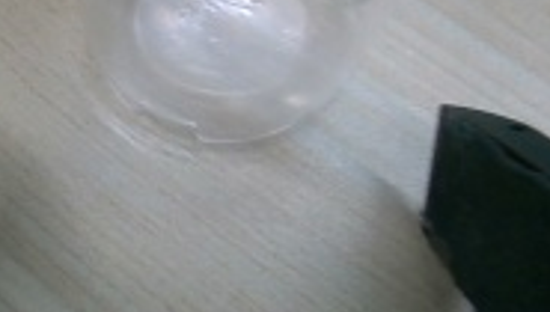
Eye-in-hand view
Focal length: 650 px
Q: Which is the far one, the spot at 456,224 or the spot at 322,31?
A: the spot at 322,31
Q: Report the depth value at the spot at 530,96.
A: 5.0 in
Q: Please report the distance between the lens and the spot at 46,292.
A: 3.8 in
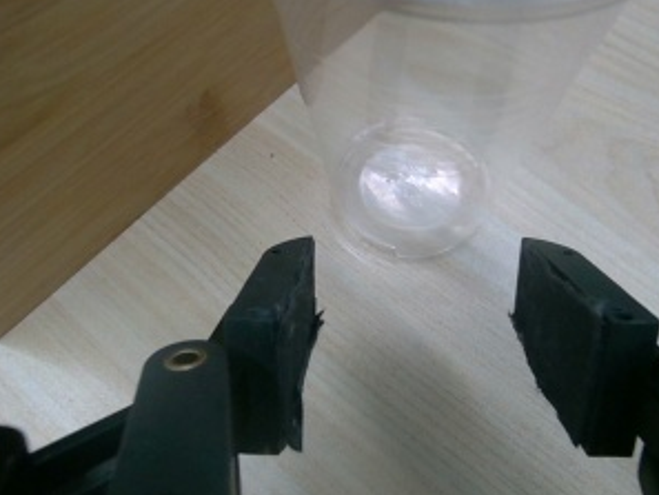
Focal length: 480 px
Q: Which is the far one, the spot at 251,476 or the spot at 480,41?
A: the spot at 251,476
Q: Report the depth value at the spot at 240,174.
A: 6.2 in
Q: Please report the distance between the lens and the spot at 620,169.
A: 5.9 in
